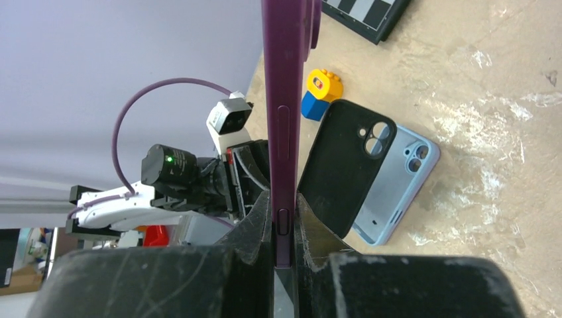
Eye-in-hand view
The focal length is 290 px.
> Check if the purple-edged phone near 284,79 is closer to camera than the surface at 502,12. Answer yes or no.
Yes
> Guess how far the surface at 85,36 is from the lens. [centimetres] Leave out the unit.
57.5
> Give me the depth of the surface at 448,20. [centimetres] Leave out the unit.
33.6
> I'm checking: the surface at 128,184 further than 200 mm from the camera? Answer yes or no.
Yes
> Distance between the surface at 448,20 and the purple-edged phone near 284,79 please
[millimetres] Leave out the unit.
364
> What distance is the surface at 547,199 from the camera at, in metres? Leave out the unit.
0.250
